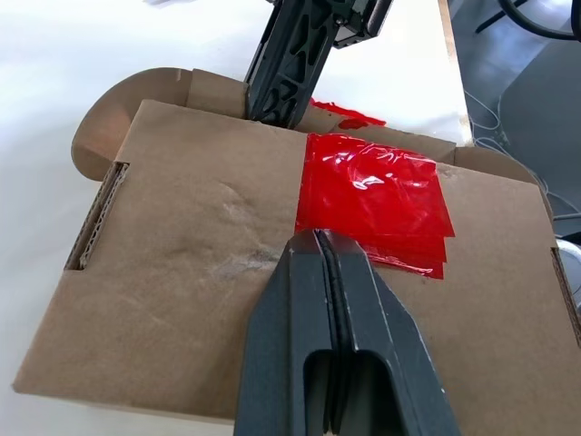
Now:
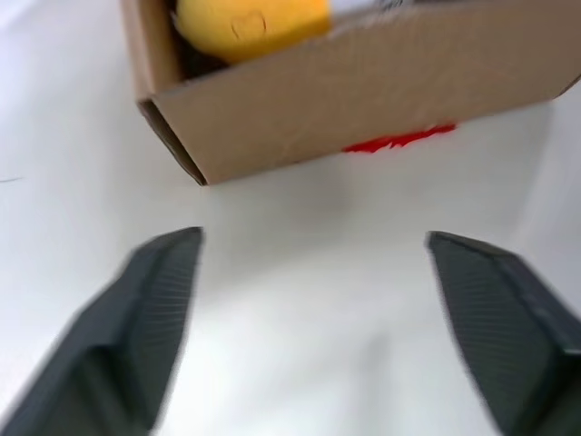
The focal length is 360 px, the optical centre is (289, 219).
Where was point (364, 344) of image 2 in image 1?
out of view
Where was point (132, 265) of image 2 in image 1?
on the gripper
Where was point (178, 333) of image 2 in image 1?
on the gripper
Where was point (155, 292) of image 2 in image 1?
on the gripper
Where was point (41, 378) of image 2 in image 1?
on the gripper
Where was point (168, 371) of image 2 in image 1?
on the gripper
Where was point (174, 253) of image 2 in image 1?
on the gripper
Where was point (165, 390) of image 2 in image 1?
on the gripper
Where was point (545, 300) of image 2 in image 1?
on the gripper
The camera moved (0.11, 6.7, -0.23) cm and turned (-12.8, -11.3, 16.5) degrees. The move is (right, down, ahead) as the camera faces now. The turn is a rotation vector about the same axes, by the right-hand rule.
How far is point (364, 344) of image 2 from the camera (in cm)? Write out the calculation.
Same point in image 1: out of view, so can't triangulate
Estimated depth: about 14.4 cm
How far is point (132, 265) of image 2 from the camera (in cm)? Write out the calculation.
Same point in image 1: it moves with the camera, so can't triangulate
Estimated depth: about 7.0 cm
